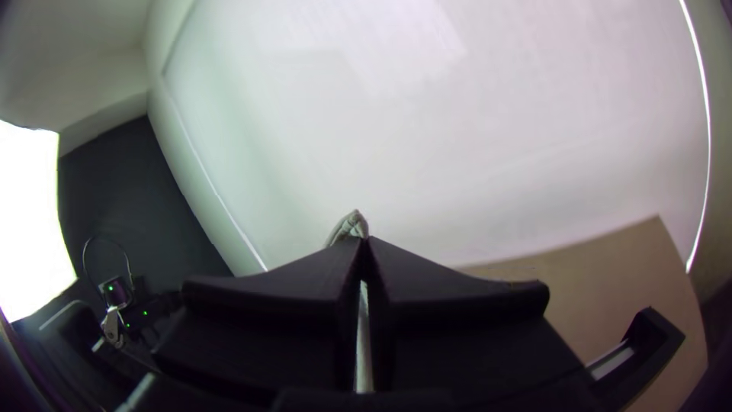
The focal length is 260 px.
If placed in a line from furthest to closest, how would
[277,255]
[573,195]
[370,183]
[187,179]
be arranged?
[187,179] → [277,255] → [370,183] → [573,195]

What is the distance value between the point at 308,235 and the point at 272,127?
41.4 centimetres

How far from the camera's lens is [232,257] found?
1.48 m

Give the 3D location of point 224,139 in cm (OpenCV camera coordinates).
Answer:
(-58.5, -14.6, 97.8)

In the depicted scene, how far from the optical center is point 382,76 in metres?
0.57

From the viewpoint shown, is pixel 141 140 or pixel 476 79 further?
pixel 141 140

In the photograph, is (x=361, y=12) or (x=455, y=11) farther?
(x=361, y=12)

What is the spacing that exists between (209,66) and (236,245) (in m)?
0.98

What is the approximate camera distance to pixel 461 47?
1.518 feet

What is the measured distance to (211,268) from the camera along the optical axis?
155.7 cm

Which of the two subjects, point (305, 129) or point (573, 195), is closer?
point (573, 195)

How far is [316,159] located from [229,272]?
4.659 feet

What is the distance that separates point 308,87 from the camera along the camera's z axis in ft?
2.22

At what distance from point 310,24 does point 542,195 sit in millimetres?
703

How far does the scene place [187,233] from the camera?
1.53 meters

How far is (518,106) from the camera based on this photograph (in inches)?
18.03

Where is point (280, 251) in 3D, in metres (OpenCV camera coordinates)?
(-0.376, 0.347, 1.101)

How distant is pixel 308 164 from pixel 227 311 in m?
0.78

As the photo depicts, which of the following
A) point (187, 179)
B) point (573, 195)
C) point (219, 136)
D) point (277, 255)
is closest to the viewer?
point (573, 195)

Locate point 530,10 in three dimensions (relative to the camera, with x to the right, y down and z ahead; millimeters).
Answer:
(321, -318, 358)

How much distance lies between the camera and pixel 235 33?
2.359 feet

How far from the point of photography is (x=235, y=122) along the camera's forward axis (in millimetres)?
896

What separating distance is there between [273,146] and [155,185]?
1373 millimetres
